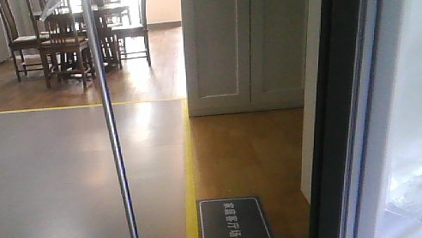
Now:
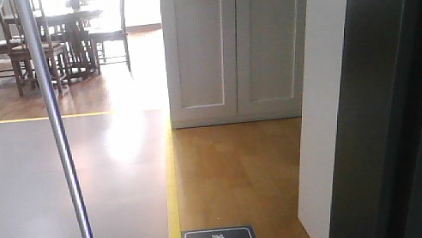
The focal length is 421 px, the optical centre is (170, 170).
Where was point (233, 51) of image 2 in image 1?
[247, 44]
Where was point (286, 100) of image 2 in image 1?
[296, 91]
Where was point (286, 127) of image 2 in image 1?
[293, 115]
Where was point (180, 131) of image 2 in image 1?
[197, 118]
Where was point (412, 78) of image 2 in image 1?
[330, 33]
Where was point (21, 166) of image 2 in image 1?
[53, 147]
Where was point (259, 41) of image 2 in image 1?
[271, 36]
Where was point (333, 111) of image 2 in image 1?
hidden
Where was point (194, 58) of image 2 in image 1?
[211, 51]
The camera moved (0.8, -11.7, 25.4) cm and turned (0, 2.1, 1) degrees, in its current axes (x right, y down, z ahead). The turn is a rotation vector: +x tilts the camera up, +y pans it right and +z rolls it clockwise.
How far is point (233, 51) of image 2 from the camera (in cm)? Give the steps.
Same point in image 1: (247, 44)
Lens distortion: small
With the camera's turn undone = (247, 44) rotated by (0, -2.1, -1) degrees = (229, 44)
Shift in y = 44 - 51 = -7 px, too small to triangulate
Estimated depth: about 277.4 cm
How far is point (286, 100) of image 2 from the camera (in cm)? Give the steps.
Same point in image 1: (296, 91)
Lens distortion: small
With the camera's turn undone = (296, 91) rotated by (0, -2.1, -1) degrees = (278, 90)
Shift in y = 90 - 100 = -10 px
Pixels from centre = 90 - 170 = -80 px
Depth = (focal length * move down - pixels from centre * move ahead) / shift = (421 * (-11.7) - (-80) * 25.4) / (-10) = (-4925.7 - (-2032)) / (-10) = -2893.7 / (-10) = 289.4 cm
